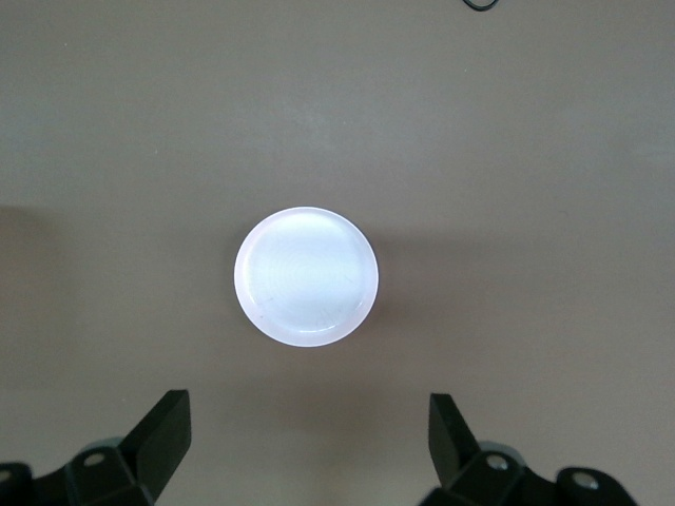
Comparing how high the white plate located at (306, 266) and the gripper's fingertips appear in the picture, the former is higher.
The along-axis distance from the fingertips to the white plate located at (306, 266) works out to 375mm.
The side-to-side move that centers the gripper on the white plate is 30mm to the left.
